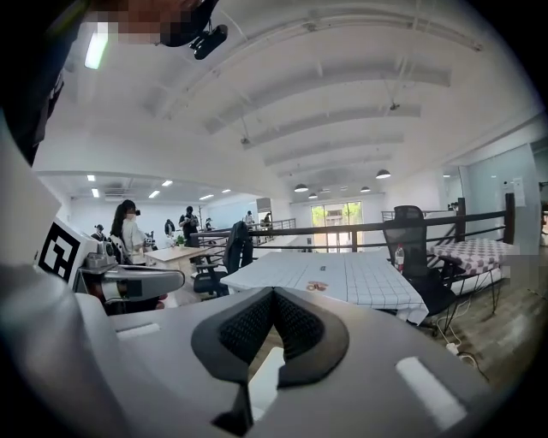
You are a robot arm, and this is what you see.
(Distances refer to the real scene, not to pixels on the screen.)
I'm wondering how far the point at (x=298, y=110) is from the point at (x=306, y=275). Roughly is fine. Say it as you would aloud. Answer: three hundred forty-four centimetres
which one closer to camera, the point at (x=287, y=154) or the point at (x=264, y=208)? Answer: the point at (x=287, y=154)
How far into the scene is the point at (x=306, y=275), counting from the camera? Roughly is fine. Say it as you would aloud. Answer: eighty-three centimetres
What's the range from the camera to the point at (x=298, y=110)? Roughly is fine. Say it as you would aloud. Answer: two hundred forty-seven centimetres
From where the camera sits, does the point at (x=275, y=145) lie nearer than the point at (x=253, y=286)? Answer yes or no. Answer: no
